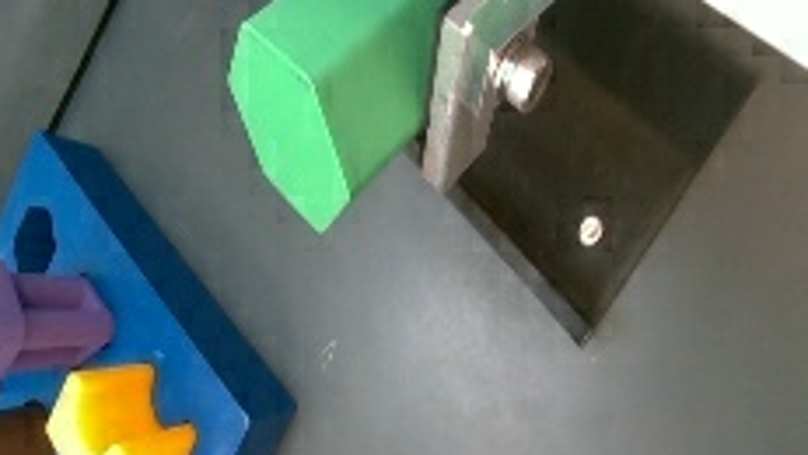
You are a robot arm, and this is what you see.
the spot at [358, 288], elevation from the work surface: 0.0 cm.
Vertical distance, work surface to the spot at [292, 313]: 0.0 cm.
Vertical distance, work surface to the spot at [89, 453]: 9.9 cm.
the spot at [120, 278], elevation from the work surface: 5.0 cm.
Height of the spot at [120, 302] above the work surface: 5.0 cm.
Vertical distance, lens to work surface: 29.4 cm.
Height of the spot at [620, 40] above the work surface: 2.4 cm.
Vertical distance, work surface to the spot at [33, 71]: 2.6 cm.
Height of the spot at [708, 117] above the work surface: 2.2 cm.
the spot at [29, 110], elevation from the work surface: 1.9 cm.
